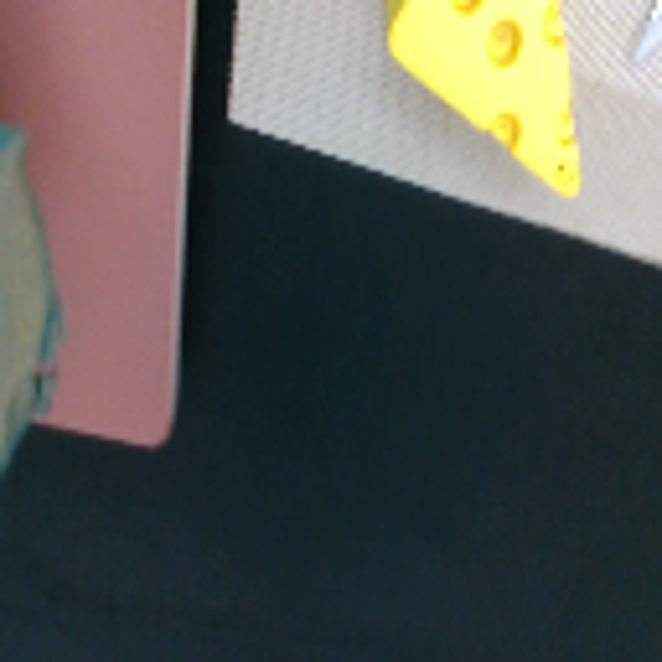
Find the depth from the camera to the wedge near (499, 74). Approx. 19.0cm
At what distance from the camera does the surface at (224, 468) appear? Approx. 28.6cm
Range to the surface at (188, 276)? Approx. 24.5cm
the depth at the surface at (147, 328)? Approx. 22.0cm
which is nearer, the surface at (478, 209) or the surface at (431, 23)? The surface at (431, 23)
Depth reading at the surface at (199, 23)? Approx. 20.6cm
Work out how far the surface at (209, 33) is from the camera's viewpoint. Approx. 20.7cm
